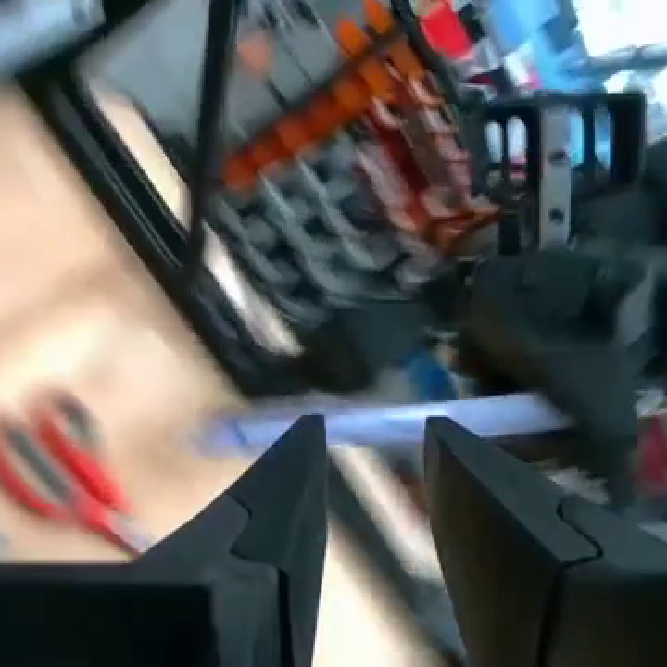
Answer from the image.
Compared with the jaws, the red-handled scissors near (41, 460) is off to the left.
Measured in the wrist cam image, the red-handled scissors near (41, 460)'s vertical distance from the end effector's aim line is 5.3 inches down.
Depth-wise, along the approach, the red-handled scissors near (41, 460) lies in front of the fingers by 8.0 inches.
